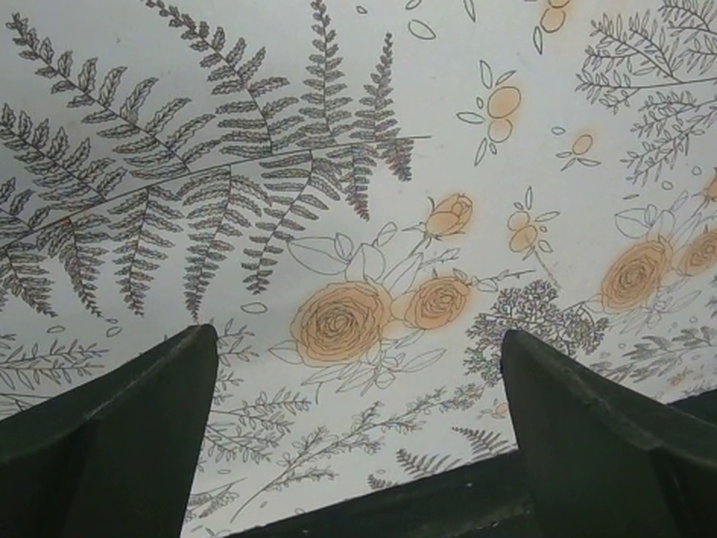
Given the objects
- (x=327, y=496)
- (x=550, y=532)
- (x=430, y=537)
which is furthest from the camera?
(x=430, y=537)

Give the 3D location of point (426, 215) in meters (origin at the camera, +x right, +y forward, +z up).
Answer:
(0.024, 0.213, 0.019)

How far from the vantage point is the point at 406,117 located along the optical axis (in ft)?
0.620

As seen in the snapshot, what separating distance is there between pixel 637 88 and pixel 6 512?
227 mm

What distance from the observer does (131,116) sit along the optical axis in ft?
0.522

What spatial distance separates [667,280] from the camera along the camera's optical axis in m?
0.290

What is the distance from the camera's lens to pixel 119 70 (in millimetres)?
152

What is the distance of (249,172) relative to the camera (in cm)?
18.0

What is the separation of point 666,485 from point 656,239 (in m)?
0.227

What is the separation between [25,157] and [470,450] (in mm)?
245

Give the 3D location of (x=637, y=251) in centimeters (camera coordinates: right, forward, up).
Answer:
(12.7, 26.8, 0.8)

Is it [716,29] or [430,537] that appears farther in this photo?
[430,537]

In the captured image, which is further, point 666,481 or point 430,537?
point 430,537

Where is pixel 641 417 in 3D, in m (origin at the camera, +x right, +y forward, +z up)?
(0.042, 0.088, -0.022)

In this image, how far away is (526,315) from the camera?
26.5cm

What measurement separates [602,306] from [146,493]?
0.236 m

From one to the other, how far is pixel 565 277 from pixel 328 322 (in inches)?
4.31

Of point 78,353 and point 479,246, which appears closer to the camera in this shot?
point 78,353

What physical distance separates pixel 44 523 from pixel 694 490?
0.075 m

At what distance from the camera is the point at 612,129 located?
0.223m

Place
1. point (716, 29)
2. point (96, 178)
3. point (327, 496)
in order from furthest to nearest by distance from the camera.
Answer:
point (327, 496) → point (716, 29) → point (96, 178)

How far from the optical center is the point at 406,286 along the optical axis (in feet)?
0.751

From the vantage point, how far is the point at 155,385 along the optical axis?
10.8 centimetres
